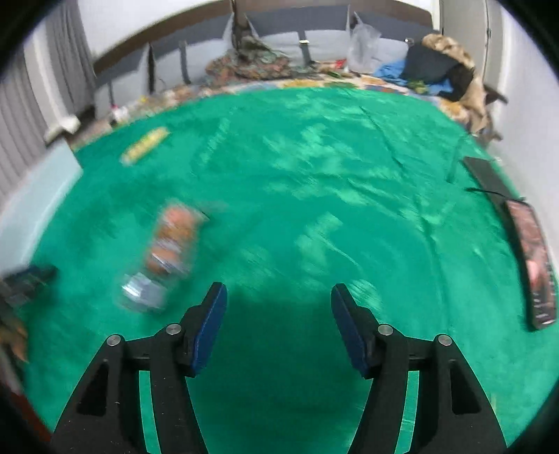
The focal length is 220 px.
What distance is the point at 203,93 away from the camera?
781mm

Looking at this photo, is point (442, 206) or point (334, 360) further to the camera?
point (442, 206)

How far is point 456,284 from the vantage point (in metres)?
0.13

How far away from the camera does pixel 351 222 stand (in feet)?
0.57

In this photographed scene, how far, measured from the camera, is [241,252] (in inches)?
6.62

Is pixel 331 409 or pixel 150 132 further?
pixel 150 132

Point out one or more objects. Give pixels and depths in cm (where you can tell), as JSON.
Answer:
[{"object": "phone", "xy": [534, 265]}, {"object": "flat snack packet", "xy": [143, 146], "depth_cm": 31.5}, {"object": "sausage packet", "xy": [172, 248], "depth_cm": 15.2}]

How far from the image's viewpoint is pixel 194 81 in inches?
38.50

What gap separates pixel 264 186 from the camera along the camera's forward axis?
0.21 m

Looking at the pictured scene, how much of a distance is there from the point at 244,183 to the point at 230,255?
0.281 ft

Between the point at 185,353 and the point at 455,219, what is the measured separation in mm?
242

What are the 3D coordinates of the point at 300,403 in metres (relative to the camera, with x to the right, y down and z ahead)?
(0.014, 0.102, 0.098)

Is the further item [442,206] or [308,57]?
[308,57]

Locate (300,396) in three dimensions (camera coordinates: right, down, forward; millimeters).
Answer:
(14, 99, 101)

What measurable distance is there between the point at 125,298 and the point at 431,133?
473 millimetres

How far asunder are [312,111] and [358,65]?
91.4cm

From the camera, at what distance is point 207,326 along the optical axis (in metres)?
0.08

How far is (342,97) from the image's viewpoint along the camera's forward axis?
0.37 metres
